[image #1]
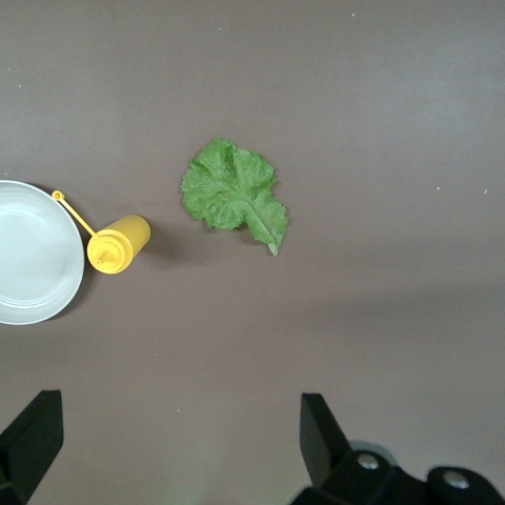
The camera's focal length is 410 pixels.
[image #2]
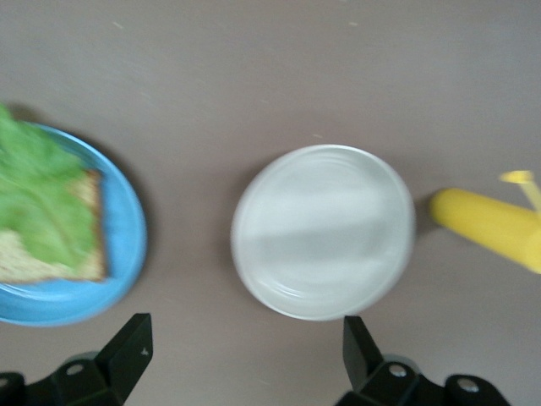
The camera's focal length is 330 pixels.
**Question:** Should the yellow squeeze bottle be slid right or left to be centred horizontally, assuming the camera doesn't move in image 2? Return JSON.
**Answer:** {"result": "left"}

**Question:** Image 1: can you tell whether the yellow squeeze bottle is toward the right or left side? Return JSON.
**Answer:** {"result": "left"}

